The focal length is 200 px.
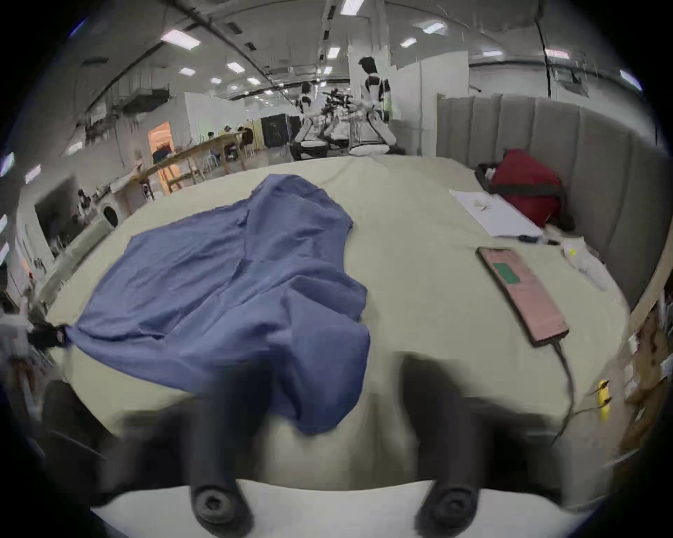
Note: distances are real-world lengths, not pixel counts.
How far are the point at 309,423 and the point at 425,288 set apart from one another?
173 millimetres

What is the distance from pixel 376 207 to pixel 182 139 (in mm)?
7730

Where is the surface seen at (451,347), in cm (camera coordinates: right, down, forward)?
(10.2, 6.9, 14.9)

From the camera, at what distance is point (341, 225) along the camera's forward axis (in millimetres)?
304

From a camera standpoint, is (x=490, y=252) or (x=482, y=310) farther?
(x=490, y=252)

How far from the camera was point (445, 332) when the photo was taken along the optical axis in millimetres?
162

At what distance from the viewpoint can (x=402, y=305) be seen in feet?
0.63

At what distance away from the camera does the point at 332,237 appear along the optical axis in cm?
28.3

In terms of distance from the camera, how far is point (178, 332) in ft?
0.55

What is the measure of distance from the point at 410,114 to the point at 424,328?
3673mm

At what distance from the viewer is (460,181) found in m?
0.49

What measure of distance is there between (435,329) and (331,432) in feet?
0.41

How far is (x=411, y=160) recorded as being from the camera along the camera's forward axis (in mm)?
737

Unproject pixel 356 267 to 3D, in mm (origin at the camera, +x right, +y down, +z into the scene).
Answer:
(24, -3, 241)

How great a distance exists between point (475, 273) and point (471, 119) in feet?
2.49

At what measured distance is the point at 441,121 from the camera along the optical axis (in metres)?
0.73

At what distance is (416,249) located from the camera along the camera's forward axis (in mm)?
259

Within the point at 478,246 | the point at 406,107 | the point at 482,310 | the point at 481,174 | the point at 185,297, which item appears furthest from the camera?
the point at 406,107

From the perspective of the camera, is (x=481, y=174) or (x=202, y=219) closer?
(x=202, y=219)

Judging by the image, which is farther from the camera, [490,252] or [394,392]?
[490,252]

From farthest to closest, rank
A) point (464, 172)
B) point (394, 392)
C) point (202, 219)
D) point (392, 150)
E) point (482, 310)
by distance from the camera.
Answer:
point (392, 150) > point (464, 172) > point (202, 219) > point (482, 310) > point (394, 392)

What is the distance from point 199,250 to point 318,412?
0.30 metres

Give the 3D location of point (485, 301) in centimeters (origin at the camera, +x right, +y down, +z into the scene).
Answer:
(16.7, 3.6, 18.0)
